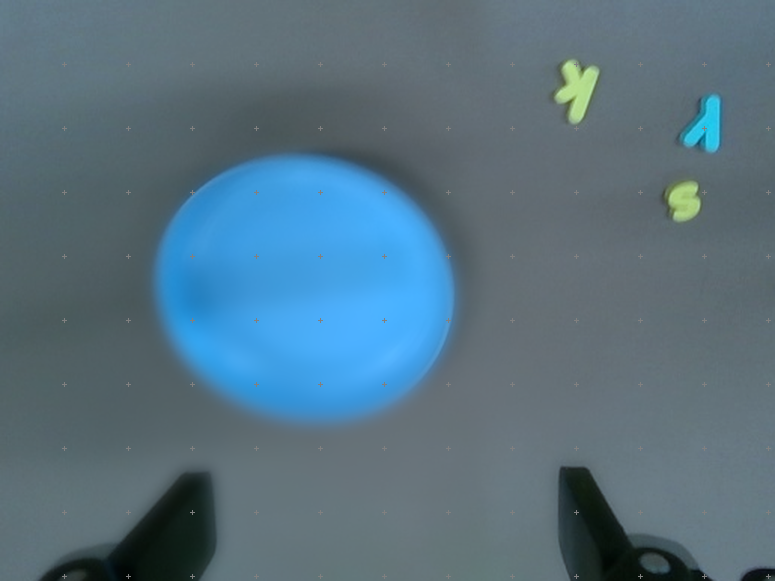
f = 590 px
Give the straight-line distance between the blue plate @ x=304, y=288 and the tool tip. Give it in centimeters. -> Roughly 25.8 centimeters.
